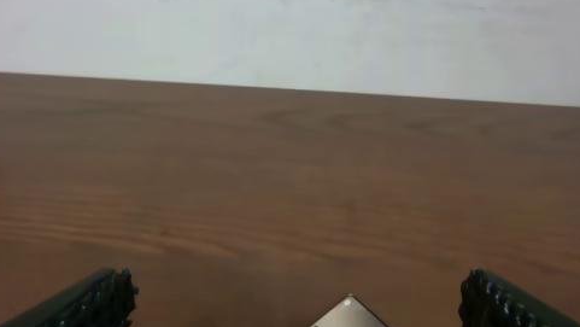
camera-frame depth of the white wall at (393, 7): 547 mm
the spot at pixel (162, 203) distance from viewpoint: 373 mm
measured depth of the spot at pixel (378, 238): 347 mm
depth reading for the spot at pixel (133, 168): 418 mm
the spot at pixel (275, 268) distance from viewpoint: 314 mm
